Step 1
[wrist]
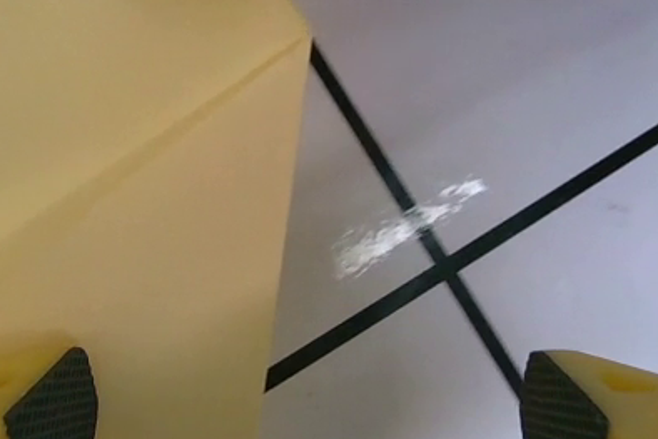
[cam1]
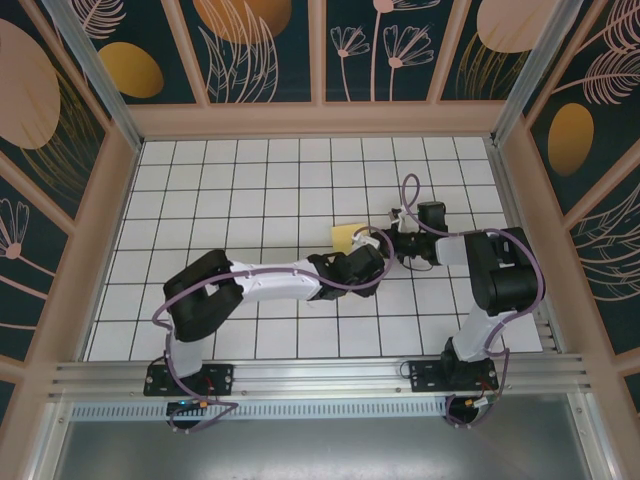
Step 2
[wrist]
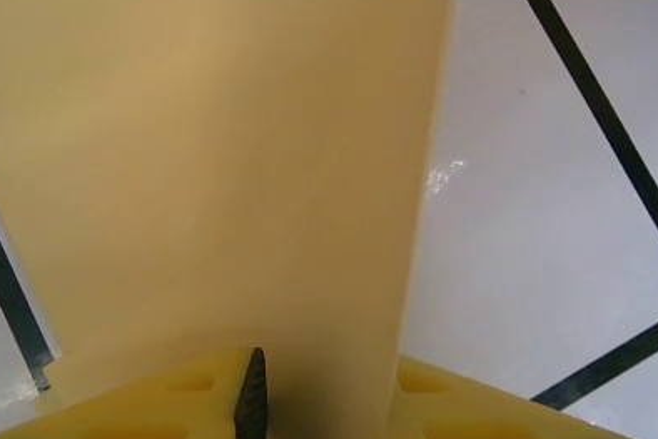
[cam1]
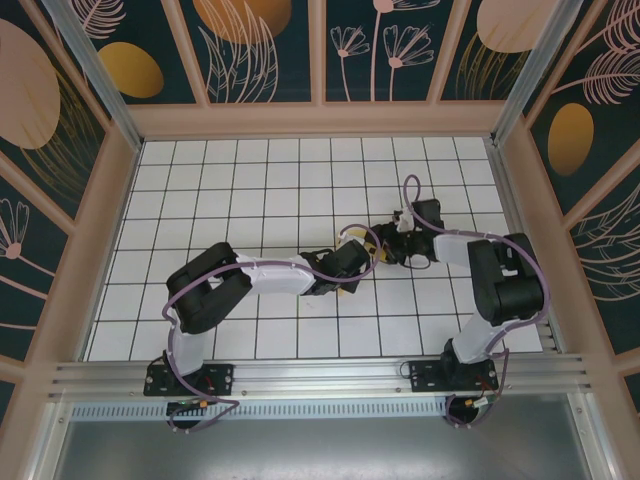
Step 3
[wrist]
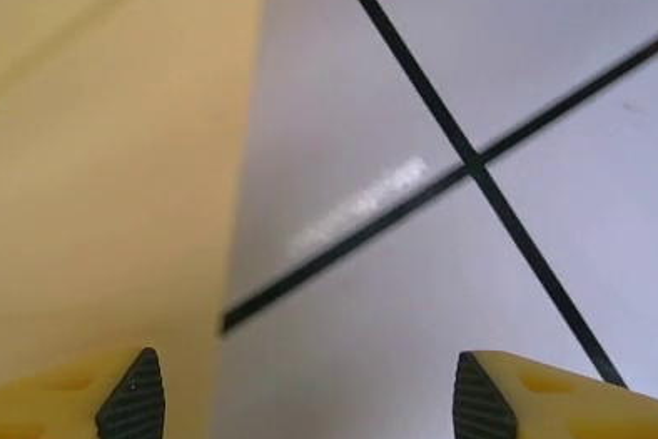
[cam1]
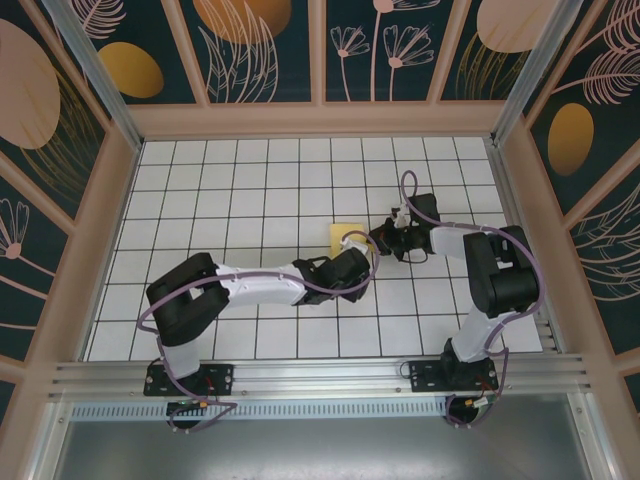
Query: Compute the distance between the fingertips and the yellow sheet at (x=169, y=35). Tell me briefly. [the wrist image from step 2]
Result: Close to 58 millimeters.
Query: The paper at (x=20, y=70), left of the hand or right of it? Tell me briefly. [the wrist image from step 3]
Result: Going by the photo, left.
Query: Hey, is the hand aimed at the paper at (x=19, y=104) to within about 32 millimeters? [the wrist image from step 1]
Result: Nope
